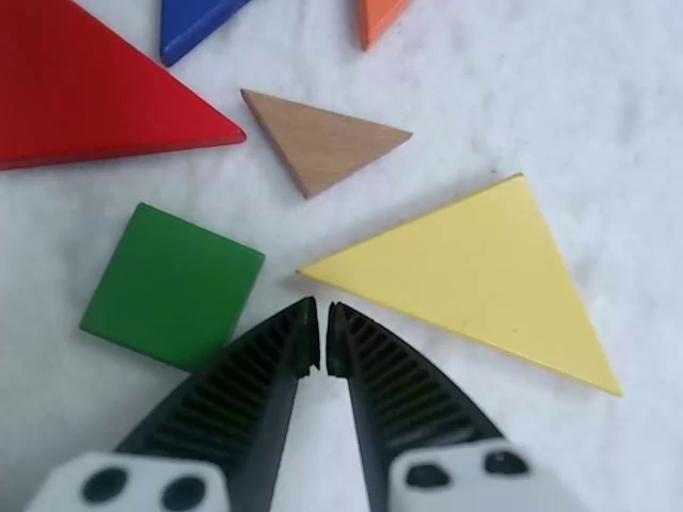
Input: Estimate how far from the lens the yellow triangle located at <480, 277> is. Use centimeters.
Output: Its depth is about 13.5 centimeters.
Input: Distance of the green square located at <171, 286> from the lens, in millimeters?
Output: 121 millimeters or so.
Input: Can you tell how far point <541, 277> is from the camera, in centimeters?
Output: 13.7 centimeters, roughly.
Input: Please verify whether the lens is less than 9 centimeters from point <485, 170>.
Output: no
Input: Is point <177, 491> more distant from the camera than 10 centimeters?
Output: no
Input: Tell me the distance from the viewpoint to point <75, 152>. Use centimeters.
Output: Roughly 12.5 centimeters from the viewpoint.
